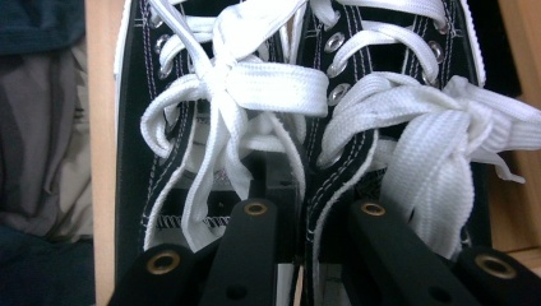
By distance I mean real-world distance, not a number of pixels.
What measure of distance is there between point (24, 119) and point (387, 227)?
0.409 m

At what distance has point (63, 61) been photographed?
1.144ft

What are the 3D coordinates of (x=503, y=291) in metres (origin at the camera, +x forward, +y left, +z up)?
(0.052, -0.044, -0.026)

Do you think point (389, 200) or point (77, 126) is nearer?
point (389, 200)

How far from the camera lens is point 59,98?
0.343 m

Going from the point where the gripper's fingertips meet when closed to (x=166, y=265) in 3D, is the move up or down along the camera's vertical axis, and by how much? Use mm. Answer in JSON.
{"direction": "down", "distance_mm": 17}

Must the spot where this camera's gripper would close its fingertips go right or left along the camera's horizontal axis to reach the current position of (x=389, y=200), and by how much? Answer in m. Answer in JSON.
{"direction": "right", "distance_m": 0.027}

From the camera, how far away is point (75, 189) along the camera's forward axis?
356mm

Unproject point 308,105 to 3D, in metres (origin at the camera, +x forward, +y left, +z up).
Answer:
(0.082, -0.011, 0.014)

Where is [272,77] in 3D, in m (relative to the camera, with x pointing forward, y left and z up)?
(0.082, -0.001, 0.022)

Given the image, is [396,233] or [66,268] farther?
[66,268]

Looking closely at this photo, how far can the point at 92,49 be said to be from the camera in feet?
1.031

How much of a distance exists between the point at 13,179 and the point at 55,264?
4.52 inches

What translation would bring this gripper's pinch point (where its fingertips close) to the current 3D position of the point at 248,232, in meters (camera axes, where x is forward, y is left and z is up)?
(-0.050, 0.014, -0.012)

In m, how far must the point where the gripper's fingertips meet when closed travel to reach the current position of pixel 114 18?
0.325

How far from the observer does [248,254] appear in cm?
5.6

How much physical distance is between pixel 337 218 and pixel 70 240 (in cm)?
41.7

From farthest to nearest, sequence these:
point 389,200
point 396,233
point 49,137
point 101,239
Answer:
1. point 49,137
2. point 101,239
3. point 389,200
4. point 396,233

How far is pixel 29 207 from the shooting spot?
1.097 feet

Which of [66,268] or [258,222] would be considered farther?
[66,268]

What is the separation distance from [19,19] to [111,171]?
0.218 m

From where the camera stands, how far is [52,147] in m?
0.342

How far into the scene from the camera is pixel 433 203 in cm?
7.6

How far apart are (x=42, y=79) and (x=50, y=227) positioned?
0.182m

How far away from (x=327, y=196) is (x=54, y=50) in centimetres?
40.8

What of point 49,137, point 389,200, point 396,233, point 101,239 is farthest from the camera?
point 49,137

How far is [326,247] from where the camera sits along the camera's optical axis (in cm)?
7.8
